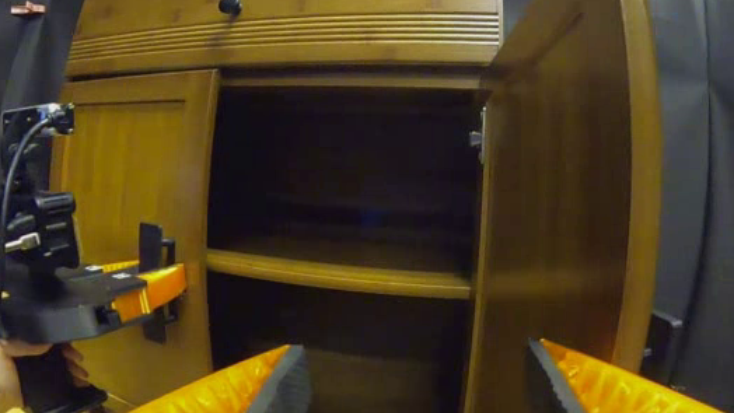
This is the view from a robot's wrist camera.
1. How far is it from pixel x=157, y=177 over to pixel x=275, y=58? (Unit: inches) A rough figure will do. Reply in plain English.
Taking depth into account, pixel x=157, y=177 and pixel x=275, y=58 are 8 inches apart.
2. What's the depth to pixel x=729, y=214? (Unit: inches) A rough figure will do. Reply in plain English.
The depth of pixel x=729, y=214 is 30 inches.
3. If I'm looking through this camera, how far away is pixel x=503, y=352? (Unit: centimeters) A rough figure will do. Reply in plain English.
Pixel x=503, y=352 sits 28 centimeters from the camera.
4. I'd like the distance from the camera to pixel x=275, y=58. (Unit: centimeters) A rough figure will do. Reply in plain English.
Pixel x=275, y=58 has a depth from the camera of 42 centimeters.
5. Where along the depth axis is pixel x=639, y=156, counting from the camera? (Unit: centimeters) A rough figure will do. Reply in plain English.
Pixel x=639, y=156 is at a depth of 12 centimeters.
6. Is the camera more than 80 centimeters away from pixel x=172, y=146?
No.
